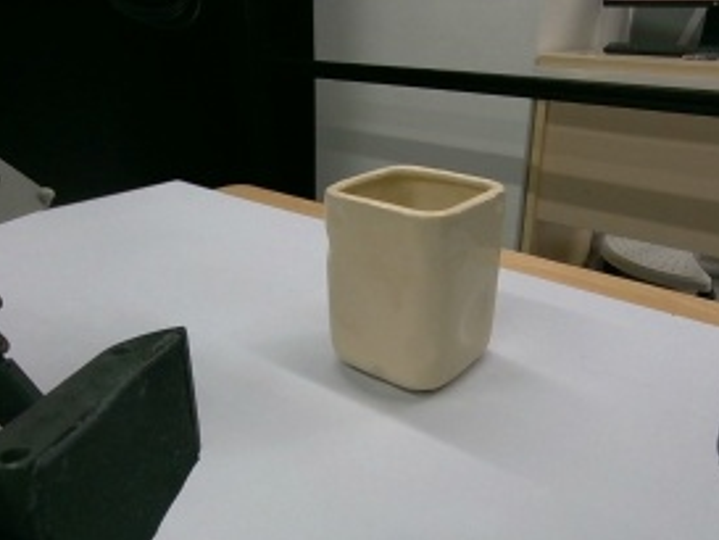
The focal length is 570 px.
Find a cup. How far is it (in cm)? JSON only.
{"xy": [414, 214], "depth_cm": 26.9}
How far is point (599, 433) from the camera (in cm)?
29.2
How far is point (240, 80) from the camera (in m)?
1.509
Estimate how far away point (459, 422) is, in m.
0.299
